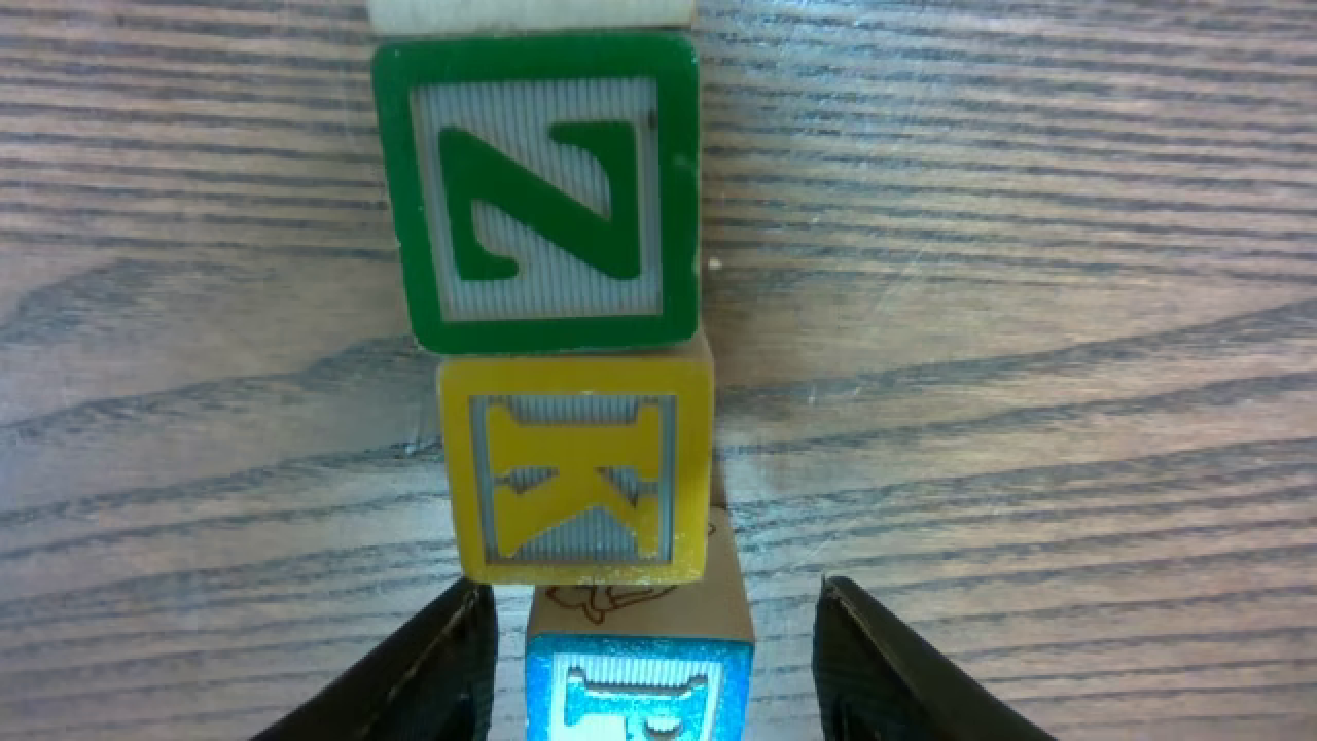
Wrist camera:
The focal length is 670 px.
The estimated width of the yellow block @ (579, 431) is 3.0 centimeters.
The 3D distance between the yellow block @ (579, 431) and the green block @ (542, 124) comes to 3.2 centimeters.
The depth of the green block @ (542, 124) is 6.2 centimeters.
